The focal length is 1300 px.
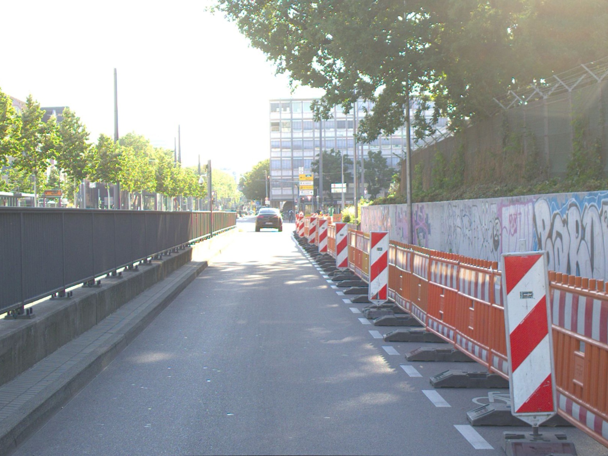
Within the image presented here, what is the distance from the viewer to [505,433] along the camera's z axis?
910 cm

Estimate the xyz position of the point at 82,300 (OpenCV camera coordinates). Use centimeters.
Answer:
(-243, 79, 1426)

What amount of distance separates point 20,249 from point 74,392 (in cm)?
170

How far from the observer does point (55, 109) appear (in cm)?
5051

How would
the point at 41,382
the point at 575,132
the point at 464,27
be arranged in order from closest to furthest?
the point at 41,382
the point at 575,132
the point at 464,27

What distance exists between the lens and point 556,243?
71.1 feet

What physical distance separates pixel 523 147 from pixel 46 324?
73.6 feet

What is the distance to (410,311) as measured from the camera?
20.2 m

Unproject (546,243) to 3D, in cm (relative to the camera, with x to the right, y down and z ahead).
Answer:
(416, 26, 2243)

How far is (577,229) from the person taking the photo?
2005 centimetres

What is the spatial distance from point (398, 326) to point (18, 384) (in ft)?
28.6

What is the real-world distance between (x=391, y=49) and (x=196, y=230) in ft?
24.1

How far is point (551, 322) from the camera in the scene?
8.30 m

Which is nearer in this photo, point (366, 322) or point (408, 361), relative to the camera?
point (408, 361)

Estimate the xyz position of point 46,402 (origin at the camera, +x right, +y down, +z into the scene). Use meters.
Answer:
(-1.91, 1.29, 9.62)

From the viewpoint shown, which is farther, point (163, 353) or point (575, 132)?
point (575, 132)

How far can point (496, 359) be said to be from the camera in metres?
12.0

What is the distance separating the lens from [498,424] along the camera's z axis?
8695mm

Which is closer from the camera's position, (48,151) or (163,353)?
(163,353)

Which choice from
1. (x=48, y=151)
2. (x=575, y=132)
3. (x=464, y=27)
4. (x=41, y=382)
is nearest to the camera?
(x=41, y=382)

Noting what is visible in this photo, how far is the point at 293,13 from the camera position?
4551 cm

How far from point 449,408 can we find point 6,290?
3.78 m

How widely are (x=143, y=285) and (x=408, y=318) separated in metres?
4.32
